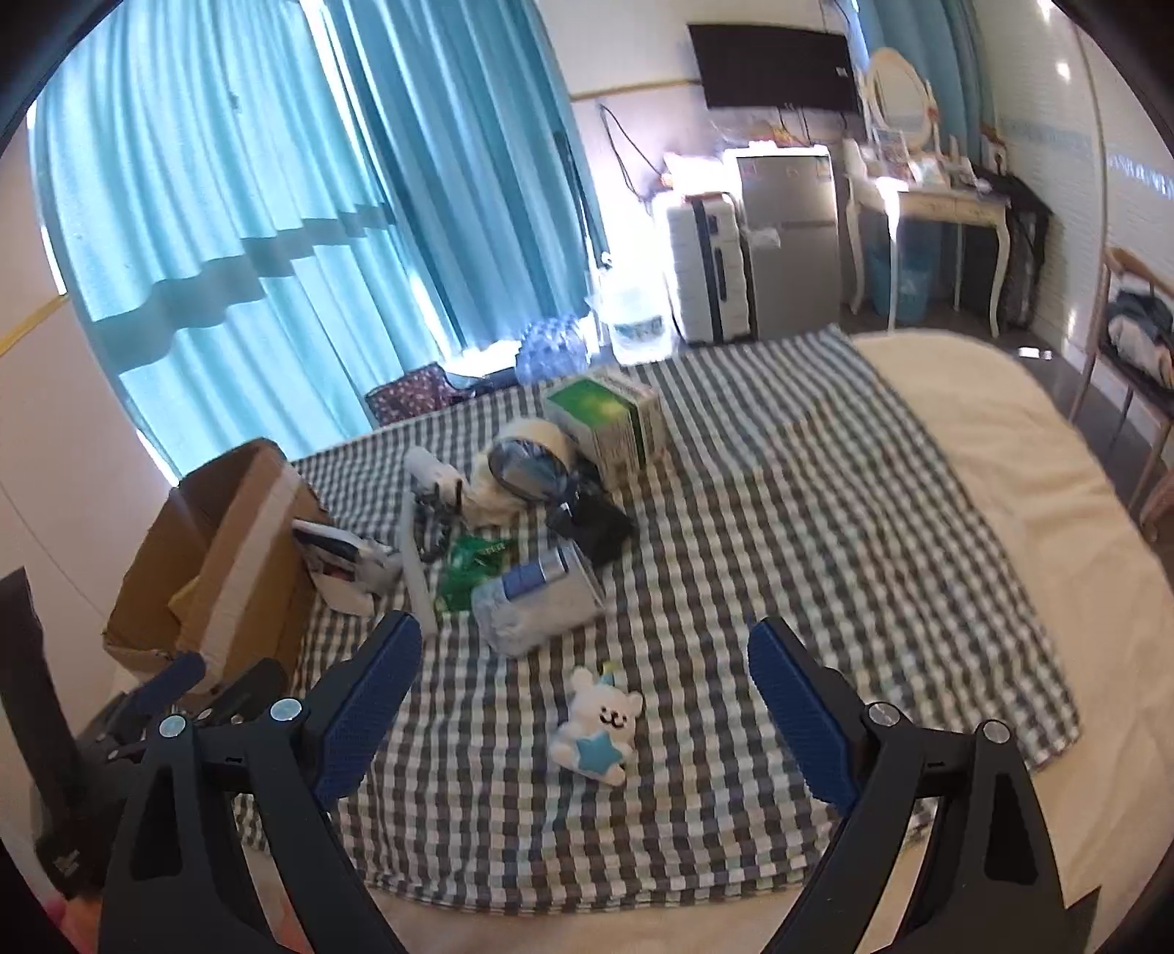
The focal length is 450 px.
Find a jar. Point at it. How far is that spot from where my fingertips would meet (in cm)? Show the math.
Where the fingertips would meet: at (591, 616), depth ≈ 12.9 cm
Jar: at (535, 599), depth ≈ 29.8 cm
Forward = object depth - fingertip depth = 29.8 - 12.9 = 16.9 cm
Right of the fingertips ≈ -3.6 cm
Down from the fingertips ≈ 3.6 cm
Total distance = √(forward² + right² + down²) = √(16.9² + (-3.6)² + 3.6²) = 17.7 cm
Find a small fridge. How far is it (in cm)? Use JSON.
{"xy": [789, 235], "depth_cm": 133.3}
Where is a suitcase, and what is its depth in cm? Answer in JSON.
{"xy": [704, 265], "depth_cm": 144.5}
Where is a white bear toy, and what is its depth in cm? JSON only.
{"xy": [599, 722], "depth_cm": 24.2}
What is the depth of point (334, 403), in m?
1.302
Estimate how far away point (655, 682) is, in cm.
28.2
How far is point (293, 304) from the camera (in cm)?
109.6
